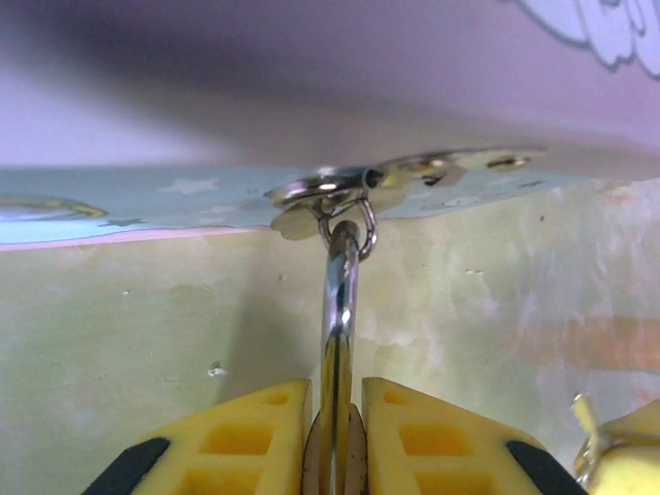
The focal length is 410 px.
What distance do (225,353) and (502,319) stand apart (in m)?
0.12

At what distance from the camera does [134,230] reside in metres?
0.08

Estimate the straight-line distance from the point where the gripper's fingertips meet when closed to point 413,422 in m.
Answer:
0.03

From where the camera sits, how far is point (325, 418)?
0.07 metres

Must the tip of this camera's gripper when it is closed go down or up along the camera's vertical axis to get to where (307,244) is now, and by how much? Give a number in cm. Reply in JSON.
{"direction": "up", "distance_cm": 3.0}

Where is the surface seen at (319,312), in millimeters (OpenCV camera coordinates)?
(-3, 17, 107)

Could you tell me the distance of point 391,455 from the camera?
2.38 inches

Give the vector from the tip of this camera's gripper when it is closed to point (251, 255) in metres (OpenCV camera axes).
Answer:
(-0.020, -0.028, 0.002)

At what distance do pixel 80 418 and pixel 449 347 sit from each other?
10.7cm

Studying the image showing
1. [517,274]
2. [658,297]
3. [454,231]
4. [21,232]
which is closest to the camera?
[21,232]

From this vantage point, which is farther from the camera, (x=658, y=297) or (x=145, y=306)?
(x=658, y=297)

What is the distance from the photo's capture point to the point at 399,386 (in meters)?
0.09

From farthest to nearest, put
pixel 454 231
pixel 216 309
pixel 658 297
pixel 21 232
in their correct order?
pixel 658 297 → pixel 454 231 → pixel 216 309 → pixel 21 232

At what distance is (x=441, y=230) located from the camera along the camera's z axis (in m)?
0.14

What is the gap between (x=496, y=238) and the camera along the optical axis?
0.16 m

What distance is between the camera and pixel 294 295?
4.06 inches

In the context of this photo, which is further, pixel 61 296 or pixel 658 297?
pixel 658 297

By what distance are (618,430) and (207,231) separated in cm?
11.9

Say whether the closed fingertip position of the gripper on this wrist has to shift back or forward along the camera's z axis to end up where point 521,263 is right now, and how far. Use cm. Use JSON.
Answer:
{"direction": "forward", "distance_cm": 7.8}

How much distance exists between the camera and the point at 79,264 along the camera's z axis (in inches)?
2.97

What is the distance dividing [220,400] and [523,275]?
0.454 ft

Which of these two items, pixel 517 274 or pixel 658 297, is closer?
pixel 517 274

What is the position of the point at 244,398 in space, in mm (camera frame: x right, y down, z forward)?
(-17, 30, 80)

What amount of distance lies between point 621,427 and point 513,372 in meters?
0.05

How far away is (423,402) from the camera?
0.08 metres

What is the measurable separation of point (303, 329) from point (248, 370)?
0.058ft

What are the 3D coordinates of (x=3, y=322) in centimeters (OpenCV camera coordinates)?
(-5.5, 1.3, 6.8)
